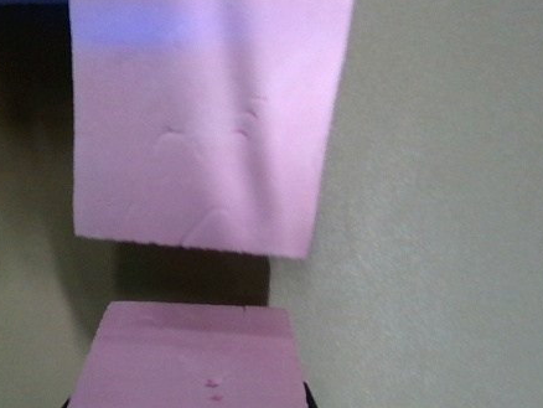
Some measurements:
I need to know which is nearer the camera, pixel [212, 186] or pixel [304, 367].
pixel [212, 186]
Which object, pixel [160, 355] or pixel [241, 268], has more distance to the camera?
pixel [241, 268]
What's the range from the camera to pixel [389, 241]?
about 7.2 inches
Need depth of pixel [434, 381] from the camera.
about 8.1 inches
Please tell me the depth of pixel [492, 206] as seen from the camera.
about 7.1 inches
